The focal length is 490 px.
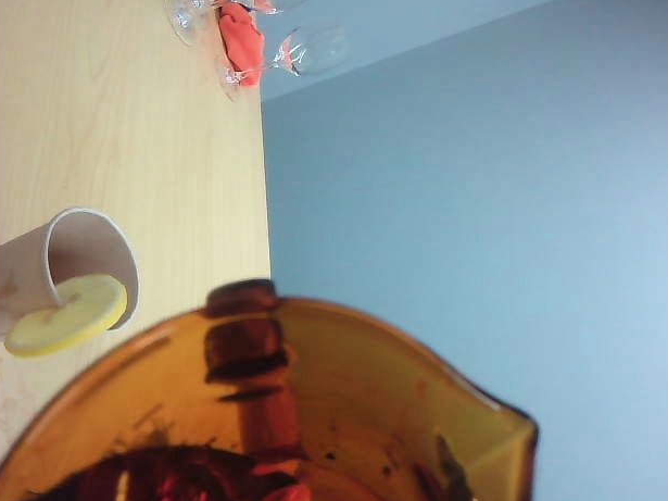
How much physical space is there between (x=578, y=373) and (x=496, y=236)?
1.824 ft

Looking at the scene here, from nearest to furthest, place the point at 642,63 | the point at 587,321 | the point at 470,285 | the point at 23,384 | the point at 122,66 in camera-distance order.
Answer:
the point at 23,384
the point at 122,66
the point at 587,321
the point at 470,285
the point at 642,63

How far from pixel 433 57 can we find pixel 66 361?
2.350 meters

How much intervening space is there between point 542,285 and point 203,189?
1429mm

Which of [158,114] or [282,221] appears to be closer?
[158,114]

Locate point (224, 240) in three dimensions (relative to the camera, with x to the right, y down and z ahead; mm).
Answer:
(-146, -13, 661)

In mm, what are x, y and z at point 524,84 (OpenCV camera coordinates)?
(825, -721, 2139)

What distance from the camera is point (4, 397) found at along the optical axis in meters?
0.319

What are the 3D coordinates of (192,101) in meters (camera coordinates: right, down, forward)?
(-0.191, -0.202, 0.674)

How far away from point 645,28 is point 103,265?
2.454 m

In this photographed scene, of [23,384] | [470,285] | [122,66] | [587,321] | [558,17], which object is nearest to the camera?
[23,384]

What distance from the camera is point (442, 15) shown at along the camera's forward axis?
230.0cm

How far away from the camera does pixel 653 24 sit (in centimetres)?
205.3

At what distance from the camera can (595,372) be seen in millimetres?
1562

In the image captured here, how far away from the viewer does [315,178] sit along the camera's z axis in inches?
90.09

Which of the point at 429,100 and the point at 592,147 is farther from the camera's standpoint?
the point at 429,100

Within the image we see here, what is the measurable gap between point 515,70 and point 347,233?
104.8cm

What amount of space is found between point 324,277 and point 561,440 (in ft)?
3.329

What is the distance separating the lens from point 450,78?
229.2 centimetres

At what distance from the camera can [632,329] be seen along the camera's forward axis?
5.190 feet

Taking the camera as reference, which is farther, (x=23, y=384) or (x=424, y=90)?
(x=424, y=90)

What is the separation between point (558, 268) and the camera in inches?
68.49

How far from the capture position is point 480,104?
2.170m
